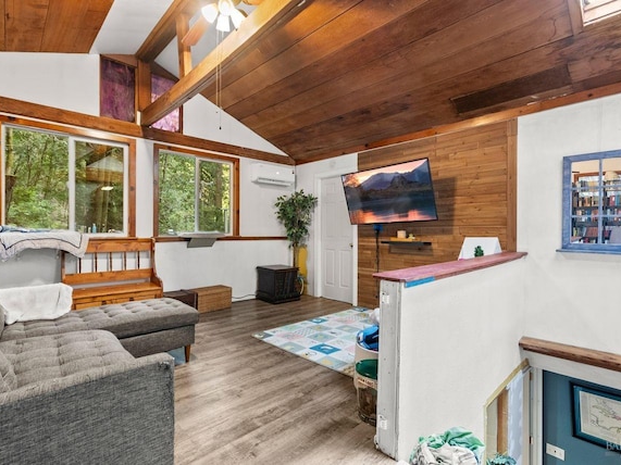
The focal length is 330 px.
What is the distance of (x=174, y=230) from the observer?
4720 millimetres

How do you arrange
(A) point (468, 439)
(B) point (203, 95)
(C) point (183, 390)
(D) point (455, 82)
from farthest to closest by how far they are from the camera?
(B) point (203, 95) > (D) point (455, 82) > (C) point (183, 390) > (A) point (468, 439)

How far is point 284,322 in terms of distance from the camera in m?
4.14

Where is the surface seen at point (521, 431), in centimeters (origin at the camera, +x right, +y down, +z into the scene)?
(232, 220, 367)

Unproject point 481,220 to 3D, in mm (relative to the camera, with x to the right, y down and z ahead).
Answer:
(1964, -145, 3823)

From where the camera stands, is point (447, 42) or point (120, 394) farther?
point (447, 42)

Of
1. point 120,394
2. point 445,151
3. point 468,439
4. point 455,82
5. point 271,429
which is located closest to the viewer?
point 120,394

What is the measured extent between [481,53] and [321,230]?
3423mm

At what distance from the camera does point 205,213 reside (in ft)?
16.6

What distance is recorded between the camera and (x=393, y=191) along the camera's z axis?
4267mm

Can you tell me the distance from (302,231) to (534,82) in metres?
3.77

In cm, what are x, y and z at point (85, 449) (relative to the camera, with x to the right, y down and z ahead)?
(-81, 78, 116)

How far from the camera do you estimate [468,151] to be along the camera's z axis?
3908mm

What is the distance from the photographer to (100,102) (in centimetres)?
398

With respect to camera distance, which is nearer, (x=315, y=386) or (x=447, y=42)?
(x=315, y=386)

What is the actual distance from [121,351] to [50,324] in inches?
38.8

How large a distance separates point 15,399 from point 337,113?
4.28 meters

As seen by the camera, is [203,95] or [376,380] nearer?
[376,380]

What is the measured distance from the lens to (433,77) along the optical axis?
11.4ft

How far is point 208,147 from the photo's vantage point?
4.93 metres

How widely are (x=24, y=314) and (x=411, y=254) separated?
4125 millimetres

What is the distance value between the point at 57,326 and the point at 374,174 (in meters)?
3.68

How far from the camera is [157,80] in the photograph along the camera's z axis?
4.49 metres
